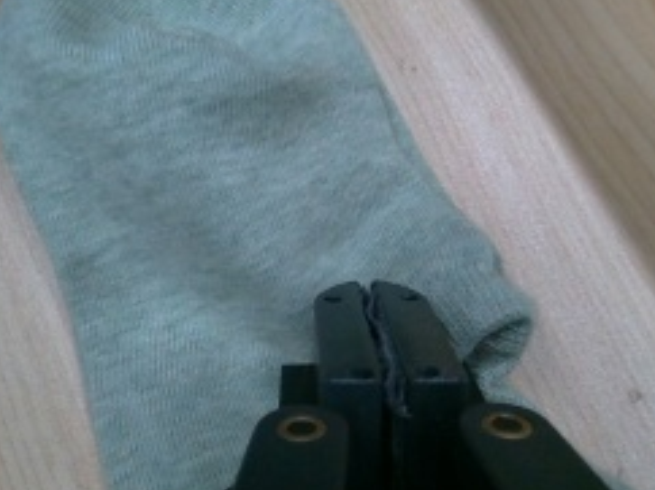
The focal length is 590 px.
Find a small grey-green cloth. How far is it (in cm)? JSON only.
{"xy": [231, 188], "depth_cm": 10.4}
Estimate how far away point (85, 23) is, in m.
0.115
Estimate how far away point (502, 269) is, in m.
0.107
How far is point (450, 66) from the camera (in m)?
0.127
